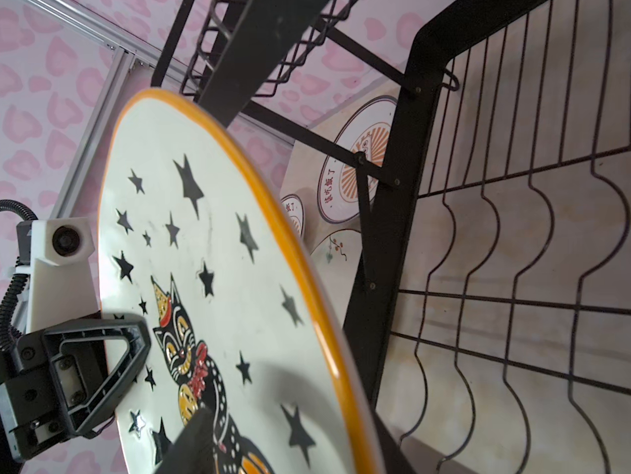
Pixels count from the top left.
Compared with the spot at (x=20, y=419), is the spot at (x=494, y=322) closer to the camera? Yes or no?
=> No
Could you estimate how far the spot at (x=512, y=349) is from the camera?
=> Depth: 24.9 centimeters.
The spot at (x=39, y=330) is how far from the camera?
=> It's 19.5 centimeters away.
How far away does the spot at (x=132, y=350) sit from the point where this was shot?
=> I'd estimate 17.8 centimeters.
I want to know how far the spot at (x=608, y=40) is from the camera.
=> Roughly 25.3 centimeters from the viewpoint.
What depth does the camera see the spot at (x=217, y=225) at?
=> About 9.3 centimeters.
